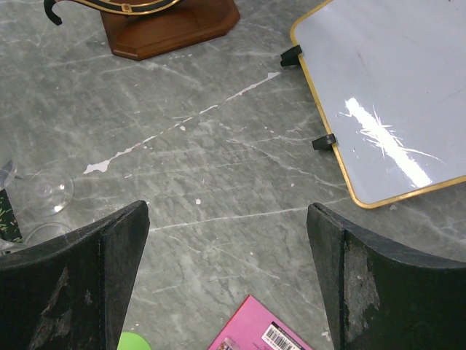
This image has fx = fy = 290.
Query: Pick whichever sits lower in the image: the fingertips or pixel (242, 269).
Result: Pixel (242, 269).
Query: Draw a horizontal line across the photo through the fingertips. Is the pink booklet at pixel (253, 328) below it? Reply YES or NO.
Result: YES.
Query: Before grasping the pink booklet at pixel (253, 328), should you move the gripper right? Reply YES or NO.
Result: YES.
